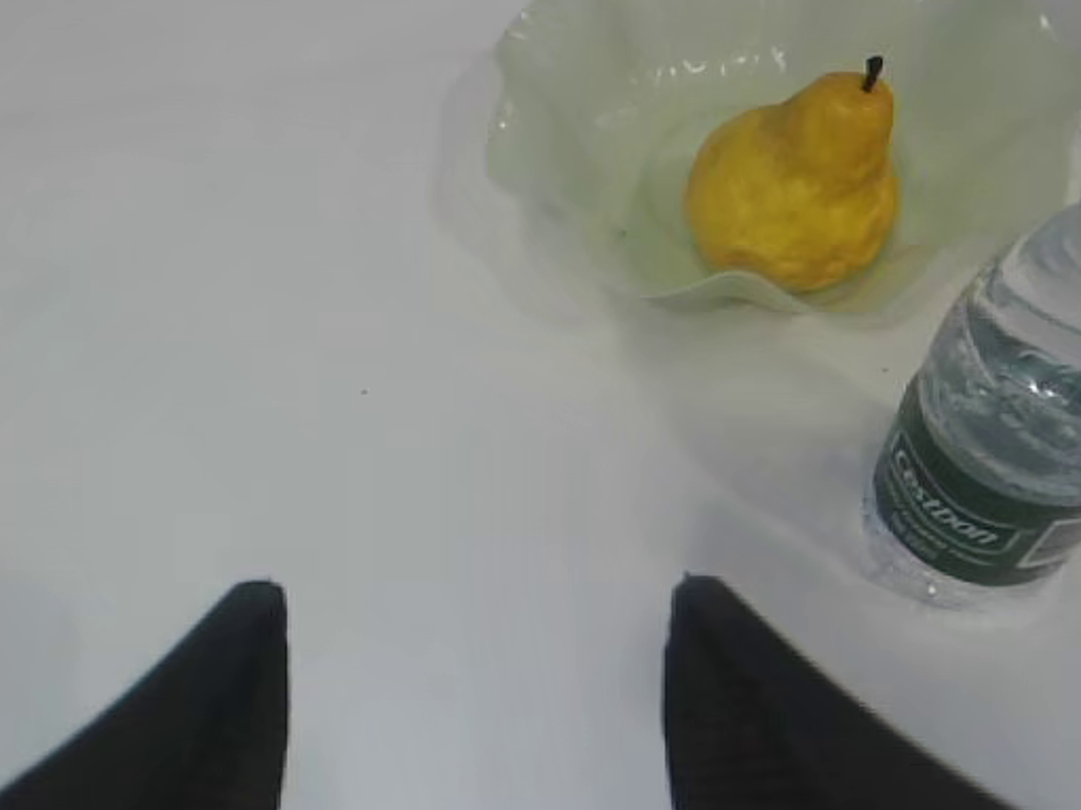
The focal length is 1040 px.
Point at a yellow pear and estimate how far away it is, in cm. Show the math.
Pixel: (794, 186)
Opposite edges: (772, 105), (836, 282)
Apparent span = √((836 - 772)² + (282 - 105)²) = 188 px
Actual span ≈ 6.7 cm
Depth = focal length × actual span / apparent span = 1040 × 6.7 / 188 = 37.1 cm
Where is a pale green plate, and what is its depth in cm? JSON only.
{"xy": [704, 17], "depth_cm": 46.5}
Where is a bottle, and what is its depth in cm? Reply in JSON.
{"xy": [1006, 456], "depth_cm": 25.3}
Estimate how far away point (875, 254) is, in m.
0.38
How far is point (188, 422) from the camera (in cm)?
40.1
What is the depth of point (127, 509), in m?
0.38
